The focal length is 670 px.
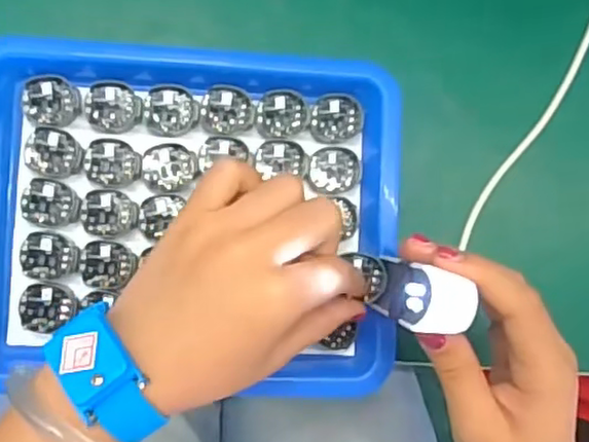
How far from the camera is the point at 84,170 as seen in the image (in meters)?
0.34

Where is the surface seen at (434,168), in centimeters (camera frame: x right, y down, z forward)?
(8.0, -3.0, 38.4)

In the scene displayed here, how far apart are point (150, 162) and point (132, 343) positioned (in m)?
0.11

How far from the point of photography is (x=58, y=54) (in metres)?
0.35

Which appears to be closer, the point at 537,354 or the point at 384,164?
the point at 537,354

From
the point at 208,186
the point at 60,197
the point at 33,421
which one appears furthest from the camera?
the point at 60,197

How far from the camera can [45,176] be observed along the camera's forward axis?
0.34m

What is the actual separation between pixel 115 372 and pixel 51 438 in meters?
0.04

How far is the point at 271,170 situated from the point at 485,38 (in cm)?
14.8

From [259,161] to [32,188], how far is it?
4.62 inches

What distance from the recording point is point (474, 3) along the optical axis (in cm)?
38.7

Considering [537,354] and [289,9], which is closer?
[537,354]

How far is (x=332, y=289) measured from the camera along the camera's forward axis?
283mm

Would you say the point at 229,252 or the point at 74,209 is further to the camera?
the point at 74,209

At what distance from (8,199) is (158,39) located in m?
0.12

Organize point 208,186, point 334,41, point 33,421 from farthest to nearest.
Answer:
point 334,41, point 208,186, point 33,421

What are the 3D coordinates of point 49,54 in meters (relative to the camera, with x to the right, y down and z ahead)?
(-0.127, -0.086, 0.347)

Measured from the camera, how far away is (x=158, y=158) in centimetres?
35.0

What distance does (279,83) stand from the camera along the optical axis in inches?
14.63

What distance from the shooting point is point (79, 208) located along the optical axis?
344mm

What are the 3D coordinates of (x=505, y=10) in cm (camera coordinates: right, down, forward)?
(12.1, -12.0, 38.7)

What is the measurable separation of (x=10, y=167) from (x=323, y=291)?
0.605ft

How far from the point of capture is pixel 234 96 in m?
0.35
